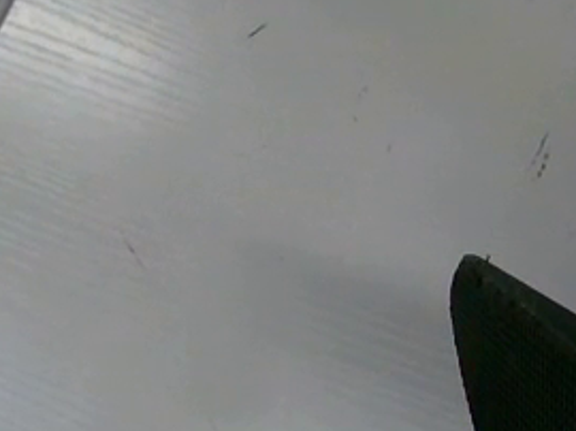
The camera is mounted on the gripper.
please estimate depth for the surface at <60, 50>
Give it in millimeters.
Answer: Approx. 317 mm.
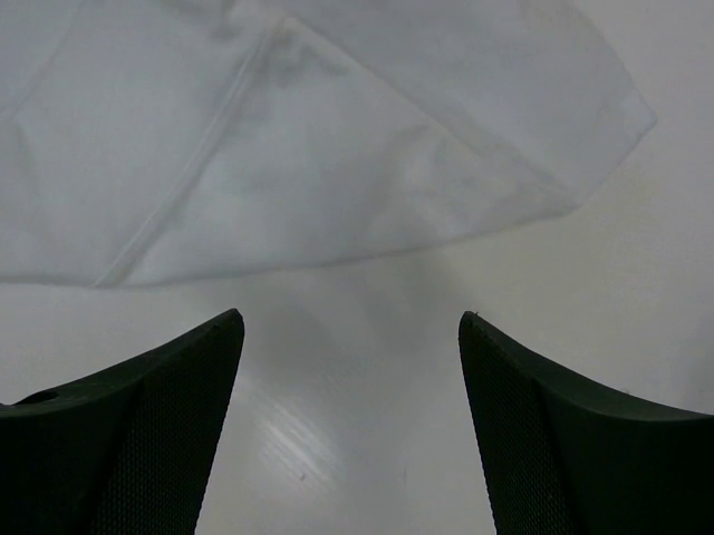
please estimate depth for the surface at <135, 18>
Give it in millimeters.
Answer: Approx. 202 mm.
